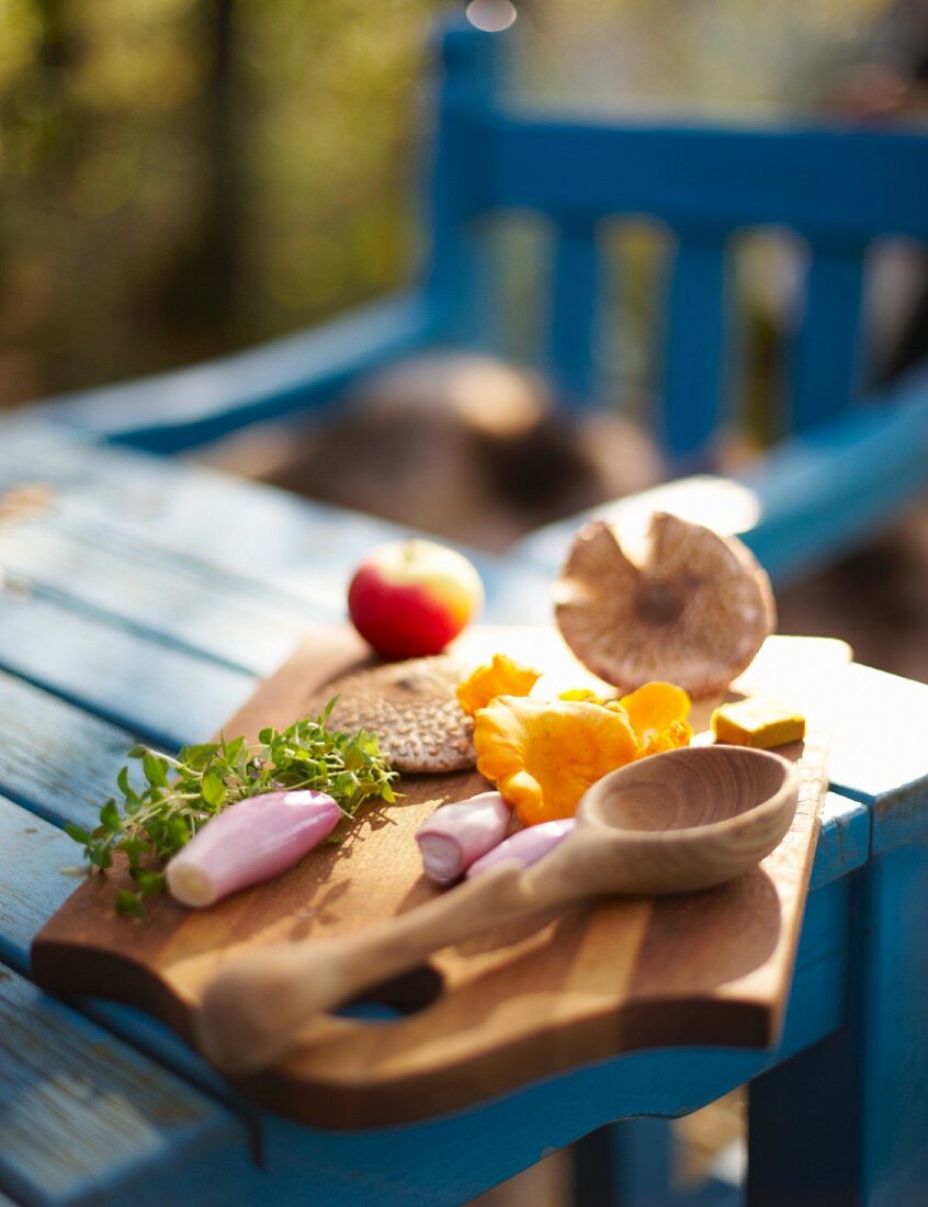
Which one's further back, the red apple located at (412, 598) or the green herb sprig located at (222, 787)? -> the red apple
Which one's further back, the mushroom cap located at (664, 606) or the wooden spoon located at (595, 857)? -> the mushroom cap
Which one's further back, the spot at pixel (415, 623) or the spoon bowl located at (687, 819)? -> the spot at pixel (415, 623)
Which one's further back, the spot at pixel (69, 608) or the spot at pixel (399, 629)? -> the spot at pixel (69, 608)
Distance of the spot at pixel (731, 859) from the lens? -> approx. 0.780 meters
